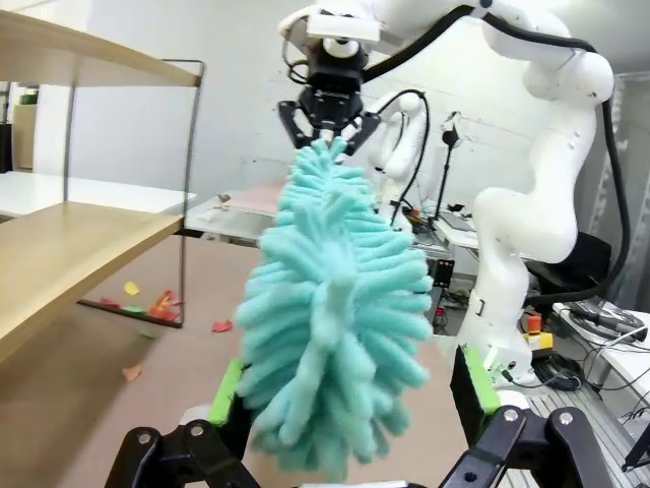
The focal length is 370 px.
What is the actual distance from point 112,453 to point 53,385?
126 mm

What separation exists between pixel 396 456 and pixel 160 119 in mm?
2741

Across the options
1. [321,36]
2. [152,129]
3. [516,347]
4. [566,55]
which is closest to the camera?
[321,36]

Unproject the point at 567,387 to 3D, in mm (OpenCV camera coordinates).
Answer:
(571, 327, 696)

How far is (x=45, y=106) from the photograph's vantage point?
140.7 centimetres

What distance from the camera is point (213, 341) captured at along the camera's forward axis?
48.1 cm

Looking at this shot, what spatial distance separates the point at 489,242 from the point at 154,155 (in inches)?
98.14

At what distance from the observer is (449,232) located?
6.261ft

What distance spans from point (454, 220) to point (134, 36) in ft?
7.54

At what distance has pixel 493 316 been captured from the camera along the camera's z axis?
67.4 centimetres

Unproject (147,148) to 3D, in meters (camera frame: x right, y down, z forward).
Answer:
(-1.273, -0.719, 2.355)

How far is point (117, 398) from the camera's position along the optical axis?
33.4 centimetres

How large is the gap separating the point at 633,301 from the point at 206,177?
4153mm

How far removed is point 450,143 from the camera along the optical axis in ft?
6.76

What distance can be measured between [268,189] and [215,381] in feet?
5.75

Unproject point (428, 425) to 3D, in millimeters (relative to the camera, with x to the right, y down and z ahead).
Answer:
(120, 206, 386)

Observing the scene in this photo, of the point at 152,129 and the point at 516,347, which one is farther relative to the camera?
the point at 152,129

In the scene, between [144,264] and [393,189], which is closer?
[144,264]

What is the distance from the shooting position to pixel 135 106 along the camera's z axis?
2.05m

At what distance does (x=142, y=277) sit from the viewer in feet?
2.01

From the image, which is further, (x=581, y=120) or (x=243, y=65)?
(x=243, y=65)

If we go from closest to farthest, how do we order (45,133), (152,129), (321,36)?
(321,36) < (45,133) < (152,129)

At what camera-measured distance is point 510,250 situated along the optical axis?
26.44 inches
